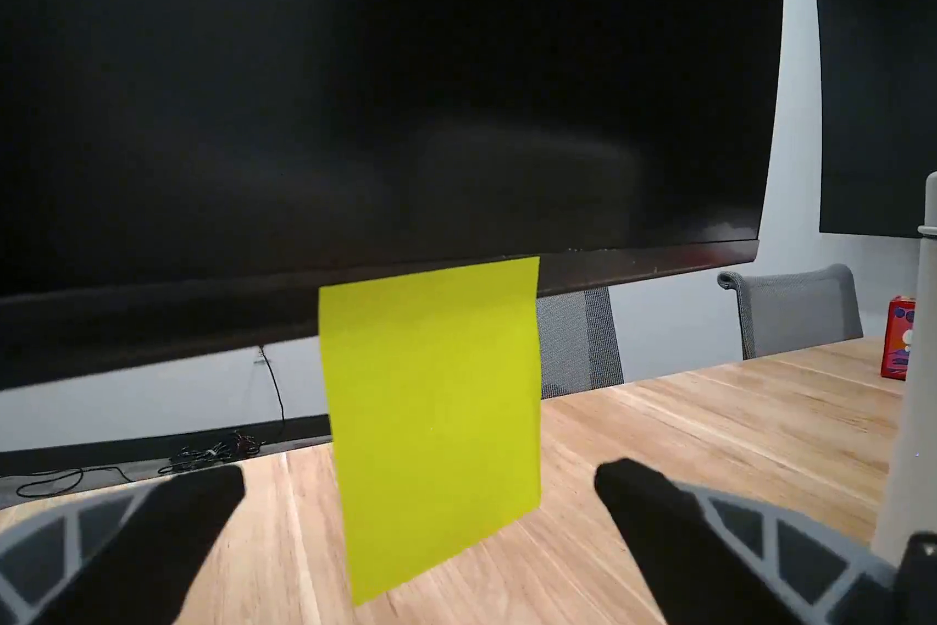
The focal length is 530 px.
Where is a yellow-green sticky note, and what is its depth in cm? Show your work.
Location: (428, 356)
Edges: (425, 272), (460, 550)
Size in the image = √((460 - 425)² + (550 - 272)²) = 280 px
Actual size ≈ 7.7 cm
Depth = focal length · actual size / size in the image = 530 · 7.7 / 280 = 14.6 cm
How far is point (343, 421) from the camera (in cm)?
12.1
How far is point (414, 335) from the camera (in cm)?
13.0
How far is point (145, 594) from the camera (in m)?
0.072
